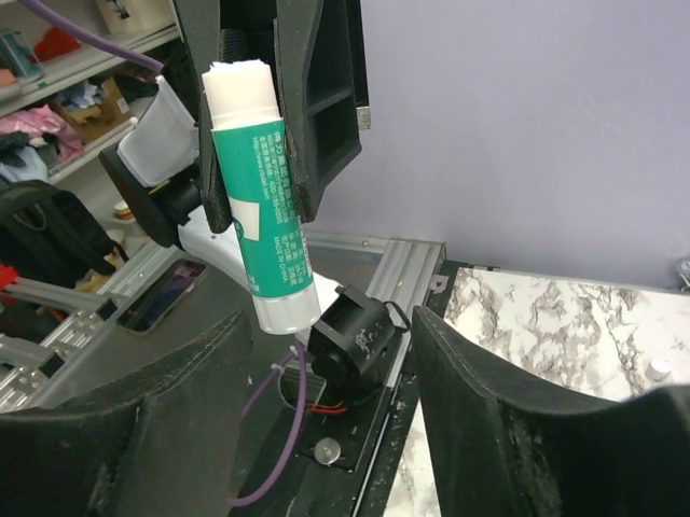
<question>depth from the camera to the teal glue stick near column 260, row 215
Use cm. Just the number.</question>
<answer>11.1</answer>
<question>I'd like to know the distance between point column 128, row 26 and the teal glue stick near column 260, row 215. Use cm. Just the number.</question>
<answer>248.9</answer>
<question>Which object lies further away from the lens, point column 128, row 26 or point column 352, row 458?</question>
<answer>point column 128, row 26</answer>
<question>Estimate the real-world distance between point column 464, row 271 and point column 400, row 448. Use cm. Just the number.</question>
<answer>29.1</answer>
